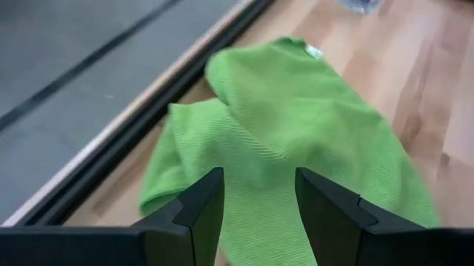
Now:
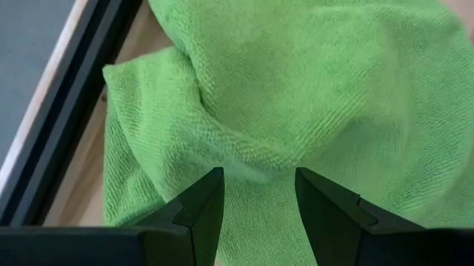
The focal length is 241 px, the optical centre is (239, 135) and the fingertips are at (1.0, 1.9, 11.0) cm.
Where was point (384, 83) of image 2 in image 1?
[337, 135]
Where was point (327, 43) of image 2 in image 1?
[303, 112]
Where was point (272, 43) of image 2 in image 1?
[272, 108]
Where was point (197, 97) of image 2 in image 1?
[230, 115]
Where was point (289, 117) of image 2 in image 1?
[279, 140]
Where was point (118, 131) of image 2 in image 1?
[170, 136]
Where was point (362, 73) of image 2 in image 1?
[323, 125]
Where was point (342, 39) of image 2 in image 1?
[312, 111]
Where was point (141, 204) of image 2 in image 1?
[171, 186]
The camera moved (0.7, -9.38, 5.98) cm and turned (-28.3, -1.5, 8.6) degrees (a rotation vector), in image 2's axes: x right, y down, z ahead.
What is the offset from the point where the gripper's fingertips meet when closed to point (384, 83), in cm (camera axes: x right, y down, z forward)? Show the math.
Same point in image 1: (337, 135)
Lens distortion: small
With the camera's turn undone = (337, 135) rotated by (28.3, 1.5, -8.6) degrees = (349, -14)
Parallax in y = -14 - 83 = -97 px
Pixels from centre = -14 - 135 = -149 px
Depth = (focal length × move down - pixels from centre × move ahead) / parallax = (241 × (-9.38) - (-149) × 5.98) / (-97) = (-2260.58 - (-891.02)) / (-97) = -1369.56 / (-97) = 14.1 cm
Right of the camera = (x - centre x) × depth / focal length = (384 - 239) × 14.1 / 241 = 8.5 cm
Down from the camera = (y - centre y) × depth / focal length = (83 - 135) × 14.1 / 241 = -3.0 cm
From the fingertips = (right, down, depth) - fingertips = (8.5, -3.0, 14.1) - (1.0, 1.9, 11.0) = (7.5, -4.9, 3.1) cm
Between the fingers? no
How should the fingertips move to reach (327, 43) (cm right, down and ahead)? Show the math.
Same point in image 1: (303, 112)
Lens distortion: small
With the camera's turn undone = (303, 112) rotated by (28.3, 1.5, -8.6) degrees = (309, -40)
Parallax in y = -40 - 43 = -83 px
Pixels from centre = -40 - 135 = -175 px
Depth = (focal length × move down - pixels from centre × move ahead) / parallax = (241 × (-9.38) - (-175) × 5.98) / (-83) = (-2260.58 - (-1046.5)) / (-83) = -1214.08 / (-83) = 14.6 cm
Right of the camera = (x - centre x) × depth / focal length = (327 - 239) × 14.6 / 241 = 5.3 cm
Down from the camera = (y - centre y) × depth / focal length = (43 - 135) × 14.6 / 241 = -5.6 cm
From the fingertips = (right, down, depth) - fingertips = (5.3, -5.6, 14.6) - (1.0, 1.9, 11.0) = (4.3, -7.5, 3.6) cm
Between the fingers? no
